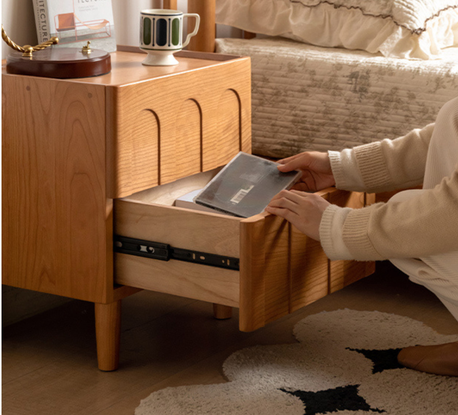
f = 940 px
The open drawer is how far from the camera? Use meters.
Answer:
1.47 m
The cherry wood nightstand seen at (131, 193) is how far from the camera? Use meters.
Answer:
1.58 m
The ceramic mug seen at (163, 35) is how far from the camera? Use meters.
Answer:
1.73 m
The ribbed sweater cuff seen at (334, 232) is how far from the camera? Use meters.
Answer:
1.47 m
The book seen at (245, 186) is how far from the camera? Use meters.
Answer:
1.64 m
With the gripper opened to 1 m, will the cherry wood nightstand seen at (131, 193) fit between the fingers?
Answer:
yes
